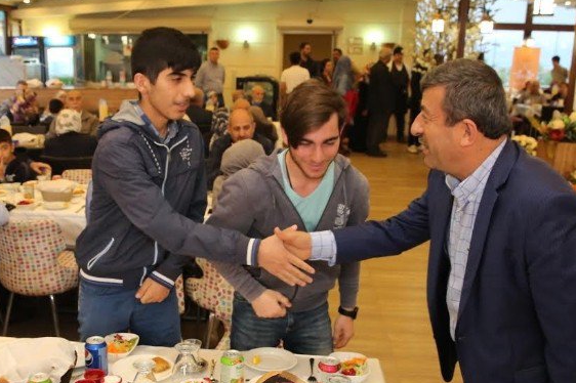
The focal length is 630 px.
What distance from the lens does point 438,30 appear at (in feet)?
41.4

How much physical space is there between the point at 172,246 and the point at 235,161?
7.07ft

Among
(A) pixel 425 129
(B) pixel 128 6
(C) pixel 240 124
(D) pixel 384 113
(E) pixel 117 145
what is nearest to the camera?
(A) pixel 425 129

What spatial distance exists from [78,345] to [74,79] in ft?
61.0

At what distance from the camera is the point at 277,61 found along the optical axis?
1846 centimetres

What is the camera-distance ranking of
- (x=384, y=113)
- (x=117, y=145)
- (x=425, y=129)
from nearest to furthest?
(x=425, y=129), (x=117, y=145), (x=384, y=113)

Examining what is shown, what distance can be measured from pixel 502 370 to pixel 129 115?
1433mm

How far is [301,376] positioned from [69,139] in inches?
179

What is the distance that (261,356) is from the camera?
84.6 inches

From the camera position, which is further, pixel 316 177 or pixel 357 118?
pixel 357 118

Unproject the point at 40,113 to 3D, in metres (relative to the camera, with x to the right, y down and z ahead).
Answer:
(-4.29, -1.36, 10.64)

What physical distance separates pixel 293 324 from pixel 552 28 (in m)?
23.0

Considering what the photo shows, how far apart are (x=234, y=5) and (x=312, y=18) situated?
232cm

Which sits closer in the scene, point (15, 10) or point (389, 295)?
point (389, 295)

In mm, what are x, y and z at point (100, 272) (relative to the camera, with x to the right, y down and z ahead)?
(-698, 303, 2273)

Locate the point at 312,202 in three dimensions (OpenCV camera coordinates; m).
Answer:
(0.08, 0.04, 2.34)

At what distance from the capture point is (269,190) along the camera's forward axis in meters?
2.30

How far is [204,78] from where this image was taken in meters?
11.9

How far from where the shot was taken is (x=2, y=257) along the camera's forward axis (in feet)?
12.6

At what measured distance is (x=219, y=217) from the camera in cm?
230

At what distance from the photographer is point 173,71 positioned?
2.11 metres

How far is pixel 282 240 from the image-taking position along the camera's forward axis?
7.07 ft

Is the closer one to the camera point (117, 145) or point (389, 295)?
point (117, 145)
